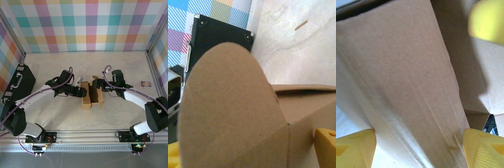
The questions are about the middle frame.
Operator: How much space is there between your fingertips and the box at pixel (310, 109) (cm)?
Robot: 3.6 cm
